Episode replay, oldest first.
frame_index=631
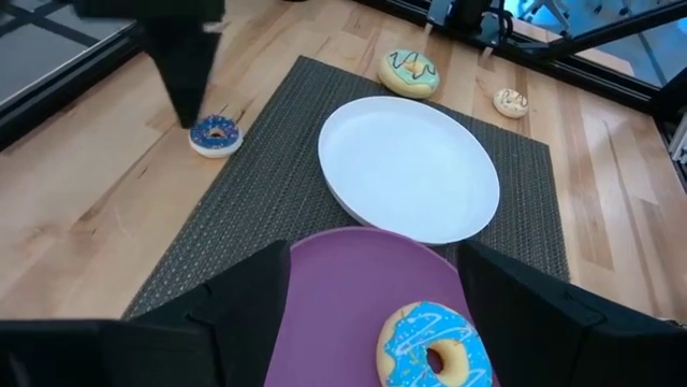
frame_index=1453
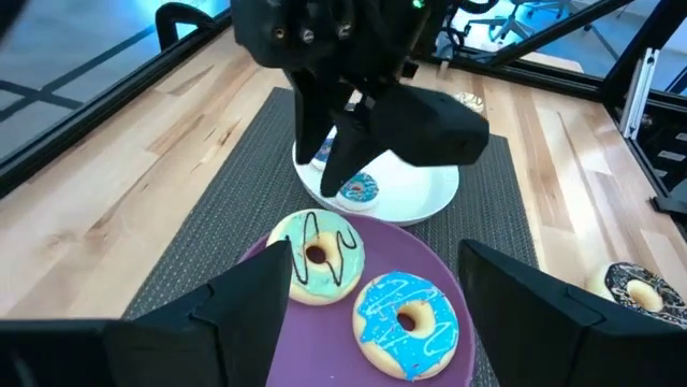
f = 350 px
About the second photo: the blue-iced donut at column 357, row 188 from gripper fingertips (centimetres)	26.2
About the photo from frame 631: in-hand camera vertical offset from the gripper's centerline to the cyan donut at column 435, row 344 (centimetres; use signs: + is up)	-12.4
